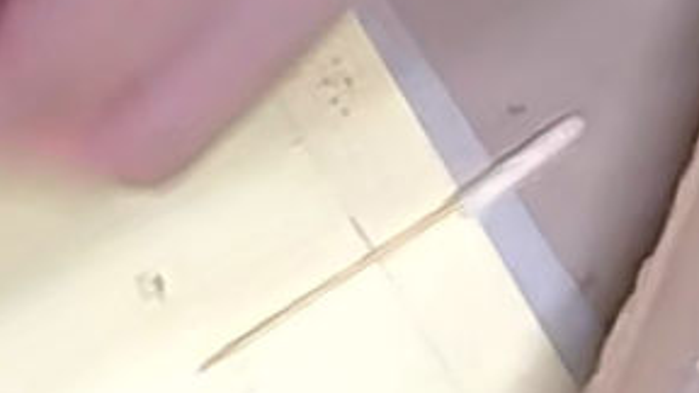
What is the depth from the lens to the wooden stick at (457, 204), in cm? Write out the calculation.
Edges: (208, 370), (582, 116)
True size across the line of sight ≈ 6.9 cm
Size in the image = sqrt((582 - 208)^2 + (370 - 116)^2) = 452 px
Focal length ≈ 1510 px
Depth = focal length * true size / size in the image = 1510 * 6.9 / 452 = 23.1 cm
